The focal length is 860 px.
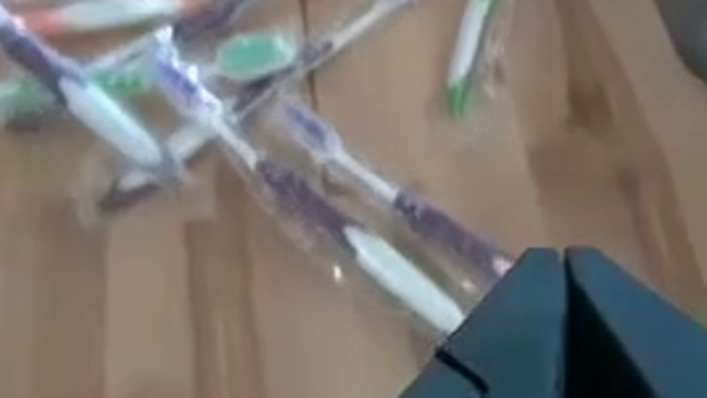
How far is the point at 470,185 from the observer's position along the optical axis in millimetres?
360

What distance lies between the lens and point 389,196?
356mm

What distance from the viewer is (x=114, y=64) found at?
0.402m

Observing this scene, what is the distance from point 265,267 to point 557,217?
4.71 inches

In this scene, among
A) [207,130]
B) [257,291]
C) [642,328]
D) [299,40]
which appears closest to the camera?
[642,328]

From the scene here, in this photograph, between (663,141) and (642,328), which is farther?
(663,141)

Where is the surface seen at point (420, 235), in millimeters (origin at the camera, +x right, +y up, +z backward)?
(28, -15, -346)

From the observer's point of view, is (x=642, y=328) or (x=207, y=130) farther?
(x=207, y=130)

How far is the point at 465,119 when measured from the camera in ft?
1.233

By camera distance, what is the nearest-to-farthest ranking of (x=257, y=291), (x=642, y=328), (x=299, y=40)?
(x=642, y=328)
(x=257, y=291)
(x=299, y=40)

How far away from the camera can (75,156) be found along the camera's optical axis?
0.387 meters

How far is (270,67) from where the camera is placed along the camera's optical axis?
386 mm

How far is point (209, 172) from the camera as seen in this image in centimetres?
37.5

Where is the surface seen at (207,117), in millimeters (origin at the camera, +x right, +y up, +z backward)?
(-59, 35, -371)

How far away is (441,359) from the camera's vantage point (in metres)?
0.074

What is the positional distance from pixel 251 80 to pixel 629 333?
32.4 cm

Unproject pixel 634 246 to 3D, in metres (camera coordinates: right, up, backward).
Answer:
(0.115, -0.020, -0.338)

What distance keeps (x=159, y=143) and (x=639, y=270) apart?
20.4cm

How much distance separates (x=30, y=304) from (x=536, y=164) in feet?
0.683

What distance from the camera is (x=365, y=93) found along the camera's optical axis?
1.274 feet

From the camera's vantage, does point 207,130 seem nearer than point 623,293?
No

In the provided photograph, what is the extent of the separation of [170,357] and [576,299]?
0.884ft

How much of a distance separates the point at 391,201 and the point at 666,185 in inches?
4.59
